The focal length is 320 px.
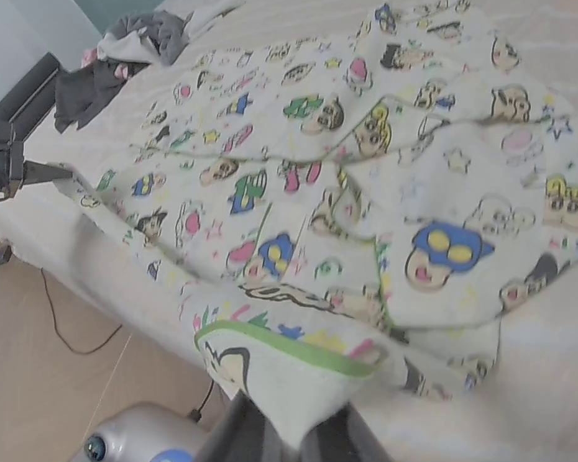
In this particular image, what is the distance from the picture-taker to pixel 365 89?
32.6 centimetres

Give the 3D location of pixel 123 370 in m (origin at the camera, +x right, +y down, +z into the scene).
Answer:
(-0.454, 0.398, 0.808)

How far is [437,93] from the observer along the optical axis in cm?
28.0

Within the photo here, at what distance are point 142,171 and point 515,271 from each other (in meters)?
0.46

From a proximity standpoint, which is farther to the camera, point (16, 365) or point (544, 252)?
point (16, 365)

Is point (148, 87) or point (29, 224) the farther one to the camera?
point (148, 87)

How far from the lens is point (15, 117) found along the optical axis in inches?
74.34

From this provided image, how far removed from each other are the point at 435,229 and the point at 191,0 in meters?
1.33

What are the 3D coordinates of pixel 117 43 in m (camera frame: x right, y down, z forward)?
(-0.462, -0.493, 0.707)

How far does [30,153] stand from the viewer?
84.2cm

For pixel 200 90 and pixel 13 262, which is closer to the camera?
pixel 200 90

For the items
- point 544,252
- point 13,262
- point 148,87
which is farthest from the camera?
point 13,262

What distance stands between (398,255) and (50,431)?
1.18 meters

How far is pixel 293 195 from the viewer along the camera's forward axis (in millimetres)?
299

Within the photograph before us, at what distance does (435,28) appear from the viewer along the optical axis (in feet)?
1.09

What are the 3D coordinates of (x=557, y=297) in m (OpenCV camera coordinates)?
(0.170, 0.047, 0.170)

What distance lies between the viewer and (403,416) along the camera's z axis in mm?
187

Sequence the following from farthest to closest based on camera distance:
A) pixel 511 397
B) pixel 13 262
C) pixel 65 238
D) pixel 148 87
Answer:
1. pixel 13 262
2. pixel 148 87
3. pixel 65 238
4. pixel 511 397

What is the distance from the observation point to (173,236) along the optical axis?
1.111ft

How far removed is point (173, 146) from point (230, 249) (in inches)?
8.79

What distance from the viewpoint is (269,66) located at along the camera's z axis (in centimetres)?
44.9

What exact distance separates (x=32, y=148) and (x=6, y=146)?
2.520 feet

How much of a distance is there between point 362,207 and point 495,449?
7.48 inches
